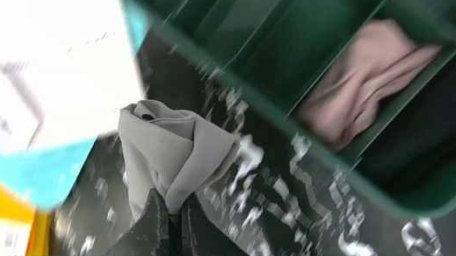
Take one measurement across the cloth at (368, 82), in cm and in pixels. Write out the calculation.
Physical size ~ 4.7 cm
Opposite edges: (341, 56), (384, 97)
Size in the image = sqrt((384 - 341)**2 + (97 - 56)**2) = 59 px
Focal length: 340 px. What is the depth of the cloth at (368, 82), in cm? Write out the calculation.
Distance from the camera = focal length * physical size / size in the image = 340 * 4.7 / 59 = 27.1 cm
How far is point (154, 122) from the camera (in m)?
0.14
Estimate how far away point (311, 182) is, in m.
0.33
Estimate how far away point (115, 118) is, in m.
0.35
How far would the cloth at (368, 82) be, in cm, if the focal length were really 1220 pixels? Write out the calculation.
Distance from the camera = focal length * physical size / size in the image = 1220 * 4.7 / 59 = 97.2 cm
